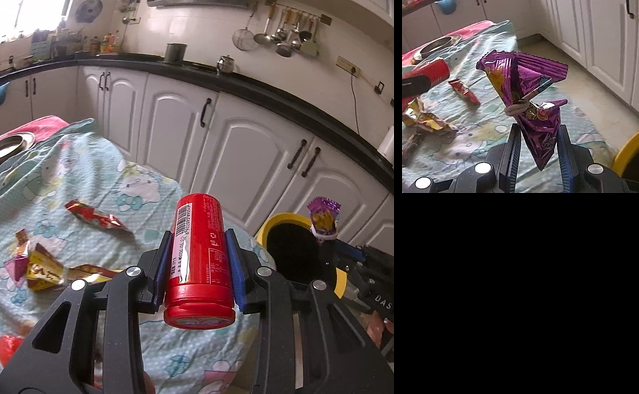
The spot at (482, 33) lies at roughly 63 centimeters from the camera.
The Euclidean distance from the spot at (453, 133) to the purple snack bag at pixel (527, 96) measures 23 centimeters.
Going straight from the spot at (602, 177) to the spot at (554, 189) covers 15 centimeters.
